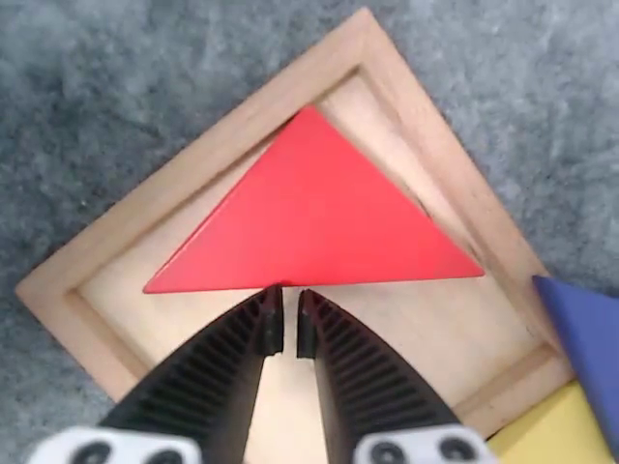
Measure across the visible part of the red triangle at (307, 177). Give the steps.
Physical size ≈ 5.0 cm
Endpoints: (304, 108), (313, 285)
Size in pixels = √((313 − 304)² + (285 − 108)²) = 177 px
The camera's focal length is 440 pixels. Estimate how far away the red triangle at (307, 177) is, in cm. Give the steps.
Depth = focal length × physical size / size in pixels = 440 × 5.0 / 177 = 12.4 cm
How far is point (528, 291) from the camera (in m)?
0.127
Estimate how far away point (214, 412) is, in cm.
8.3
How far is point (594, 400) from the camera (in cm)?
12.5
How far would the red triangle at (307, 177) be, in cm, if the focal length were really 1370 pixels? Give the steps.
Depth = focal length × physical size / size in pixels = 1370 × 5.0 / 177 = 38.7 cm
